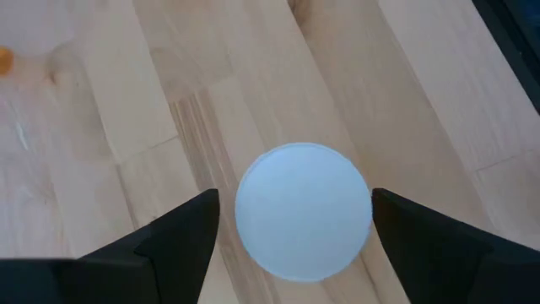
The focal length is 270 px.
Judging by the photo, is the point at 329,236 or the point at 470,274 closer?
the point at 470,274

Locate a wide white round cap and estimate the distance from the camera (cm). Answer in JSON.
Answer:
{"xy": [303, 209], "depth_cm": 8.6}

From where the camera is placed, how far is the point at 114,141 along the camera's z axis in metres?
0.17

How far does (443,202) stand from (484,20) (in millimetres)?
99

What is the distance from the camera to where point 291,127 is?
6.13 inches

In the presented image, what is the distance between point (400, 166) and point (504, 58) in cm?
7.8

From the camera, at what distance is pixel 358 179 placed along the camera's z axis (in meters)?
0.09

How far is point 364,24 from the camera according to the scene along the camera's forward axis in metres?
0.15

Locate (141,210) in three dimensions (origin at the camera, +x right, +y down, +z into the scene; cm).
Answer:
(-8.0, 3.4, 16.6)

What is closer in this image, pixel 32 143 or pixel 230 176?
pixel 230 176

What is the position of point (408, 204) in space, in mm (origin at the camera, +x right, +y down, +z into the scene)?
(44, 16, 88)

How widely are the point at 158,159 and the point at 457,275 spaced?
15.6cm

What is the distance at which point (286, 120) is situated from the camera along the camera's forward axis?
0.16 meters

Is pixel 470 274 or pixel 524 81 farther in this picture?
pixel 524 81

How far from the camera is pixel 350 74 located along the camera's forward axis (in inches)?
6.03

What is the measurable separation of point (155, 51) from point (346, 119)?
12.7 centimetres

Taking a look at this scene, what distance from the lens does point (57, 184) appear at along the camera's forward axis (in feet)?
0.58

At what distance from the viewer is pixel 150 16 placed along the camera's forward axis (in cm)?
17.8
